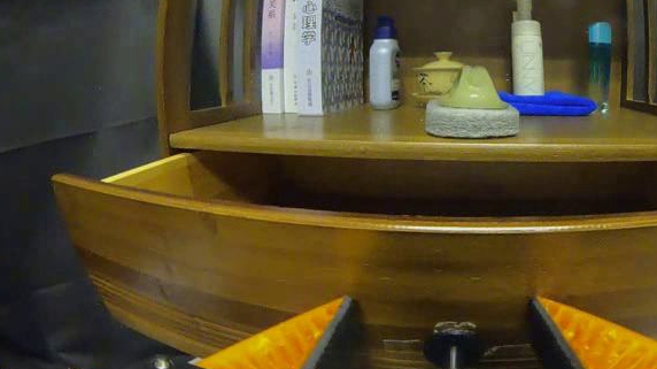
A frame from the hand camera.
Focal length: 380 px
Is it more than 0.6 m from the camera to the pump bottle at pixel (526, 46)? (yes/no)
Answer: no
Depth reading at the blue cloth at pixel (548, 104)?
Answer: 0.363 m
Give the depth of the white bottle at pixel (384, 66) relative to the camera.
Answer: 0.454 m
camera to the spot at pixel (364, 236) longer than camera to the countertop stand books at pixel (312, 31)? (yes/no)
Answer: no
